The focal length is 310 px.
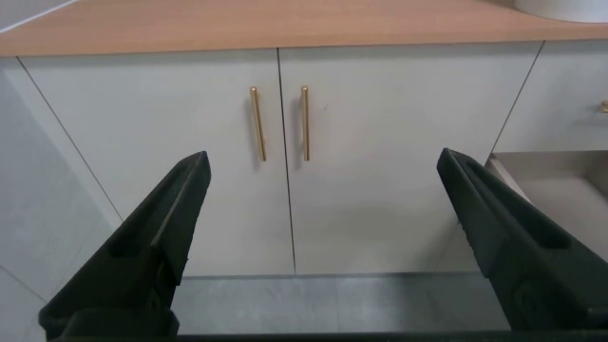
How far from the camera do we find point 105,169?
578 millimetres

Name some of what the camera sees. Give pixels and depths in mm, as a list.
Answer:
- cabinet doors [280,171]: 589 mm

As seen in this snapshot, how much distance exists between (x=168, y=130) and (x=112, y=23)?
6.91 inches

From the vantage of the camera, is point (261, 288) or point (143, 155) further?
point (261, 288)

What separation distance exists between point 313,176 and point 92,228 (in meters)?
0.471

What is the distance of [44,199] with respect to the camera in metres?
0.512

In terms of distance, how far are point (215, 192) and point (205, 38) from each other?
1.020ft

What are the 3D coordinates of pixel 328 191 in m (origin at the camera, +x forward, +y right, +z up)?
(0.630, 0.057, -0.030)

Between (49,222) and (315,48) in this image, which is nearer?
(315,48)

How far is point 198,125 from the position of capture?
51.5 centimetres

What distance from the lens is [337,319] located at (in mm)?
848

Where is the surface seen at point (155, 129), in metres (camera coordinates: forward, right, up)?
(0.519, -0.250, 0.081)

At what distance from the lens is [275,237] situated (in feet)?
2.393

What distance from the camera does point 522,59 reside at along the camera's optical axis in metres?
0.444

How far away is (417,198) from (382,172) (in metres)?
0.117

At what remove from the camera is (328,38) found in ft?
1.334

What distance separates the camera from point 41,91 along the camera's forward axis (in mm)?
469
